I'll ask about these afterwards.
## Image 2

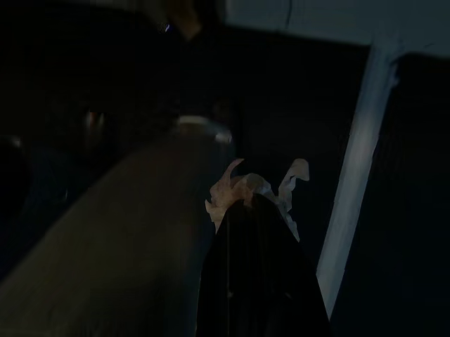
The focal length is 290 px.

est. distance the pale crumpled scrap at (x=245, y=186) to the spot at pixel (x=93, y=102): 23 inches.
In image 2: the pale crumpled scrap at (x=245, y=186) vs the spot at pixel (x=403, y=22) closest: The pale crumpled scrap at (x=245, y=186).
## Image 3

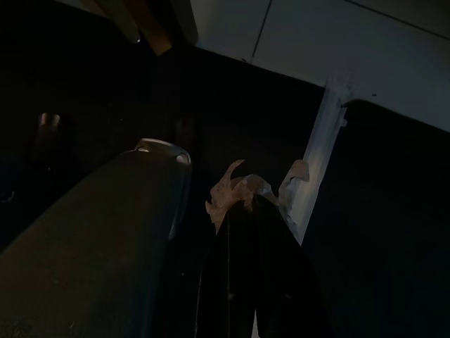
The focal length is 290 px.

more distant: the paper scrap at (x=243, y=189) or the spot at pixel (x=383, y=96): The spot at pixel (x=383, y=96).
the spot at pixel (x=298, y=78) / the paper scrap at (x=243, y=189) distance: 21 inches.
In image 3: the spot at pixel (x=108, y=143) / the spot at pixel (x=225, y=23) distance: 14 inches.
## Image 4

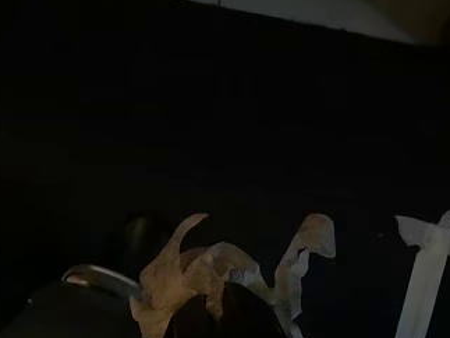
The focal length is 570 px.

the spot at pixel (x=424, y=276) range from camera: 25 inches.
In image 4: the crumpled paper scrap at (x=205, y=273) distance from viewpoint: 4 inches.
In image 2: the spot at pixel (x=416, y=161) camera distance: 23 inches.
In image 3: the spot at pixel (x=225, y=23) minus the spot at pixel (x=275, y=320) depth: 20 inches.
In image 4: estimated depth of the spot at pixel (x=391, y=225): 25 inches.
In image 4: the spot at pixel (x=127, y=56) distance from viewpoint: 24 inches.
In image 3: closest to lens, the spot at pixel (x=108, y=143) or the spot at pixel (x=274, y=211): The spot at pixel (x=274, y=211).
